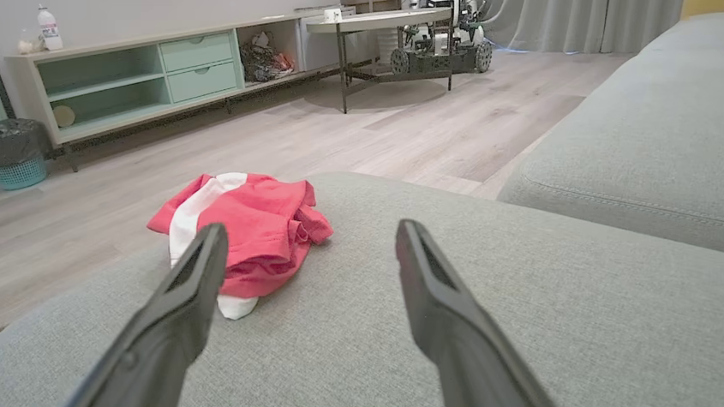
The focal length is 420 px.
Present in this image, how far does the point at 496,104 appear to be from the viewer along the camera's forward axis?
7.457 ft

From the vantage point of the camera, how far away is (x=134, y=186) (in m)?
1.562

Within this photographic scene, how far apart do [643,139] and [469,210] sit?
0.353 meters

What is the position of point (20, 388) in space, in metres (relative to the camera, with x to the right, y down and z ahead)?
(-0.255, 0.140, 0.284)

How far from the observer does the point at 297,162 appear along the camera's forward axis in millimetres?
1673

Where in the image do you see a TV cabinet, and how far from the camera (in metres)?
(141, 79), 1.882 metres

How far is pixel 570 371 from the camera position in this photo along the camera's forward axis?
260mm

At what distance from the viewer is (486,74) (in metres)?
2.947

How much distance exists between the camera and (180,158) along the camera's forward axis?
1.835 metres

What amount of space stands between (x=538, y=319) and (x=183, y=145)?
2.004m

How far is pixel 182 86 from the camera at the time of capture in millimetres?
2052

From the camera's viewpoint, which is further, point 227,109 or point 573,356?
point 227,109

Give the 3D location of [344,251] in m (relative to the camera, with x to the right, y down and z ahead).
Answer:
(-0.017, 0.044, 0.392)

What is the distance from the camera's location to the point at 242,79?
7.621 feet

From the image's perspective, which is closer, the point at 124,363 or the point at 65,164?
the point at 124,363

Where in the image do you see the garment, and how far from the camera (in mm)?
[249,229], 328 mm

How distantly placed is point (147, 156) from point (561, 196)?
182.4cm

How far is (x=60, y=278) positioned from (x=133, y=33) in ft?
5.327

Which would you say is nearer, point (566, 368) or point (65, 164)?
point (566, 368)
